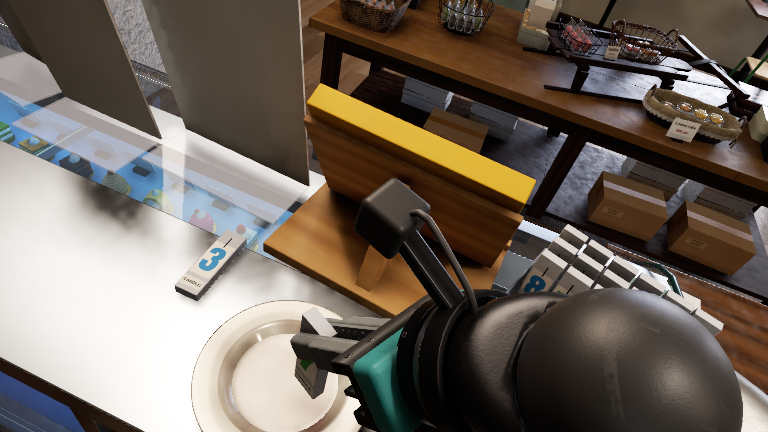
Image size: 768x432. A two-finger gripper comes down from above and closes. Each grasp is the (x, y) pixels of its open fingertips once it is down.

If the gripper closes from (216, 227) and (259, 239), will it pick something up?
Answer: No

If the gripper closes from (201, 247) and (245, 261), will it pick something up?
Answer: Yes

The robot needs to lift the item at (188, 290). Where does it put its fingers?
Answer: [[194, 257], [232, 274]]

